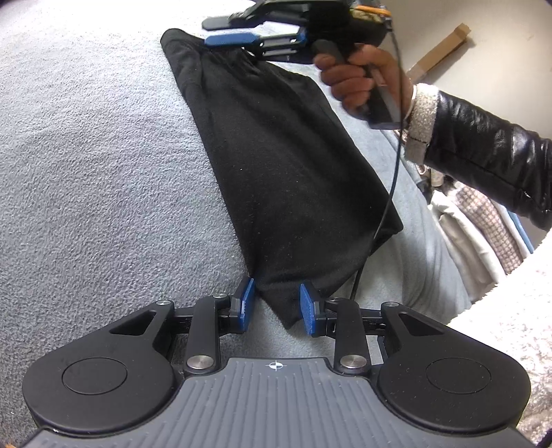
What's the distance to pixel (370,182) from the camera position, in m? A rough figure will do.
0.32

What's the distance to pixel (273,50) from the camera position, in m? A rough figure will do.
0.25

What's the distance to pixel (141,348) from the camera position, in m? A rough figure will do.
0.06

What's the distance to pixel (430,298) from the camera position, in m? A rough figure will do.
0.40

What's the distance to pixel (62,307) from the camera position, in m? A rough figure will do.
0.10

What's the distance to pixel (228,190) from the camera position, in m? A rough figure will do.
0.21

